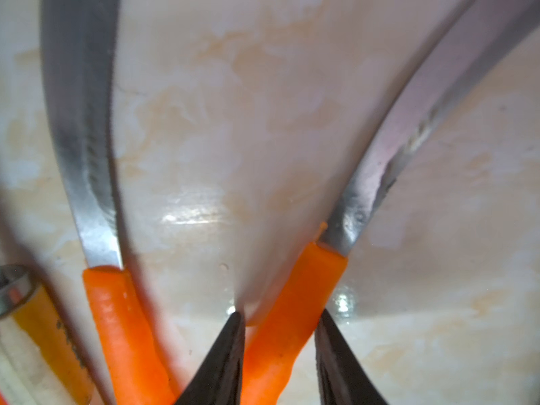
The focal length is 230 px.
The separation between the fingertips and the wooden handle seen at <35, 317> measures 9 cm.
